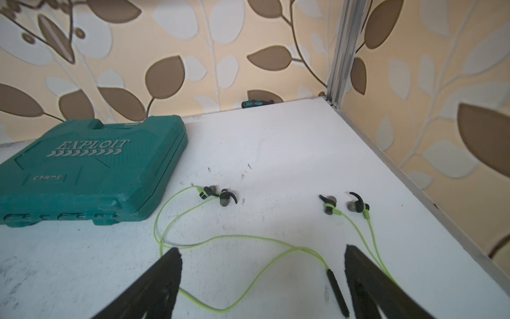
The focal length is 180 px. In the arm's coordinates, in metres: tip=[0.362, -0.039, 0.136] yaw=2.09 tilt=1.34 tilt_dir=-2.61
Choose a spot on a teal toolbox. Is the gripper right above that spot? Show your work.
Teal toolbox: pixel (83, 171)
Where the gripper would land: (269, 317)
Error right in the image ≈ -0.262 m
Error up in the image ≈ 0.143 m
Image right, in the arm's axes = (cos(yaw), sin(yaw)) = (cos(2.09), sin(2.09)) = (-0.496, 0.868)
Image up, in the arm's axes = (-sin(yaw), cos(yaw)) = (-0.868, -0.496)
Move = error right * image right + error up * image up = -0.262 * (-0.496, 0.868) + 0.143 * (-0.868, -0.496) = (0.006, -0.298) m
Target = tip + move = (0.362, -0.039) + (0.006, -0.298) = (0.368, -0.337) m
Length of the move = sqrt(0.006^2 + (-0.298)^2) = 0.298 m
Lined up (within 0.02 m)? 0.298 >= 0.02, so no
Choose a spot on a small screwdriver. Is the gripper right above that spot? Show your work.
Small screwdriver: pixel (257, 103)
Where the gripper would land: (269, 317)
Error right in the image ≈ -0.015 m
Error up in the image ≈ 0.421 m
Image right, in the arm's axes = (cos(yaw), sin(yaw)) = (cos(2.09), sin(2.09)) = (-0.496, 0.868)
Image up, in the arm's axes = (-sin(yaw), cos(yaw)) = (-0.868, -0.496)
Move = error right * image right + error up * image up = -0.015 * (-0.496, 0.868) + 0.421 * (-0.868, -0.496) = (-0.358, -0.222) m
Target = tip + move = (0.362, -0.039) + (-0.358, -0.222) = (0.004, -0.261) m
Length of the move = sqrt((-0.358)^2 + (-0.222)^2) = 0.421 m
Lined up (within 0.02 m)? 0.421 >= 0.02, so no
